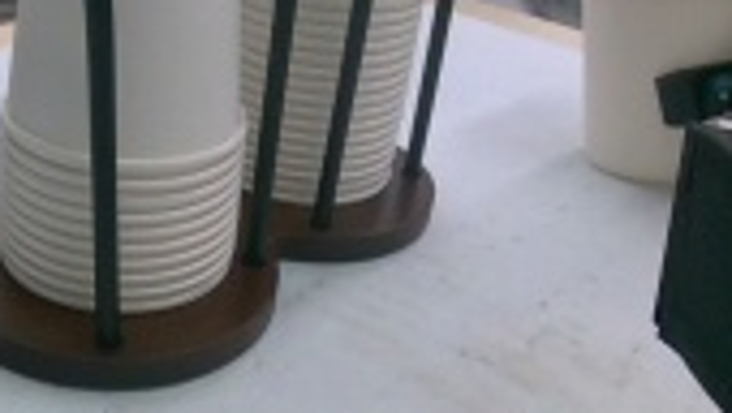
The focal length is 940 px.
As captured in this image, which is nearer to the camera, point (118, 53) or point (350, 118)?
point (118, 53)

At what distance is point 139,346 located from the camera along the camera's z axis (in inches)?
10.26

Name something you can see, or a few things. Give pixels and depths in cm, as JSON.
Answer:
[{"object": "holder", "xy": [187, 316], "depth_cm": 27.6}]

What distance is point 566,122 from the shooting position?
19.78 inches

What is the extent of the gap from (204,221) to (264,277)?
0.126 feet

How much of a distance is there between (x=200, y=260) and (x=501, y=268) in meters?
0.127

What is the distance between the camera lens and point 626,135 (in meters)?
0.442

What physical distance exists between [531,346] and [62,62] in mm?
176

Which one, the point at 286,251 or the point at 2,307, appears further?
the point at 286,251

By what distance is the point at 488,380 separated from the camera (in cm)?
29.7

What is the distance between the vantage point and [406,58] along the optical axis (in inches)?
13.48

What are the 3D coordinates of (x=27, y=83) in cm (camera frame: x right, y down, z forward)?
(-9.4, -3.4, 24.8)

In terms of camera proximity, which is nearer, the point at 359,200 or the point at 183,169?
the point at 183,169

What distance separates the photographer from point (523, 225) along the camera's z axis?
1.287ft

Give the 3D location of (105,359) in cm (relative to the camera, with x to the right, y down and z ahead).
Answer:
(-7.2, 4.2, 25.3)

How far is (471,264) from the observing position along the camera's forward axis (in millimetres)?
357

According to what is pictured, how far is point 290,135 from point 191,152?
0.260 ft

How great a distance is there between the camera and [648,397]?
0.304 metres
